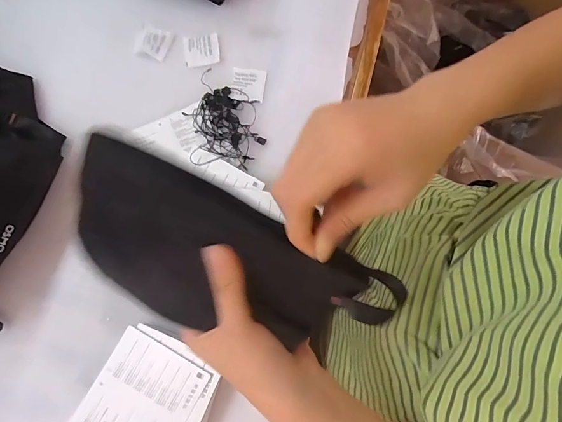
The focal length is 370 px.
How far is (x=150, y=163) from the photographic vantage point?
0.221 metres

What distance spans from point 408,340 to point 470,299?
0.208 ft

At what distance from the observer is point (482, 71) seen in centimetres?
26.3

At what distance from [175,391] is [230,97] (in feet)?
1.020

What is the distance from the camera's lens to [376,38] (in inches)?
17.97

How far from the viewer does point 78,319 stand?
0.378 m

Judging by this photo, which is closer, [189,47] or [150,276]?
[150,276]

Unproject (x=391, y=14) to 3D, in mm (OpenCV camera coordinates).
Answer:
(193, -341, 646)

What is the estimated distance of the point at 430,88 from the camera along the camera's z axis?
0.244m

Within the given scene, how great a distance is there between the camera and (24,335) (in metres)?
0.374

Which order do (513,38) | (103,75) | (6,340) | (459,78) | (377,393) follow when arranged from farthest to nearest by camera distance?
1. (103,75)
2. (6,340)
3. (377,393)
4. (513,38)
5. (459,78)

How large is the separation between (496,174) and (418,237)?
1.154 feet

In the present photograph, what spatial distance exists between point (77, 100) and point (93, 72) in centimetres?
3.8

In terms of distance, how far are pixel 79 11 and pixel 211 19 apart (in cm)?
16.3

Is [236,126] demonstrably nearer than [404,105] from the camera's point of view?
No

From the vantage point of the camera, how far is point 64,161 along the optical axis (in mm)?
411

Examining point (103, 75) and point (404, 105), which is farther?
point (103, 75)

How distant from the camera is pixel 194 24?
1.458ft

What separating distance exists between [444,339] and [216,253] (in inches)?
7.40

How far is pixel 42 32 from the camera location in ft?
1.480

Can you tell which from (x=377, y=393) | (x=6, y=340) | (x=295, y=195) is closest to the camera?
(x=295, y=195)

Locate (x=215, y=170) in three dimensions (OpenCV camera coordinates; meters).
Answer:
(-0.070, -0.043, 0.396)

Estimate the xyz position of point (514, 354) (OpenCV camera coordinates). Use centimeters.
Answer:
(13.8, 8.5, 22.0)
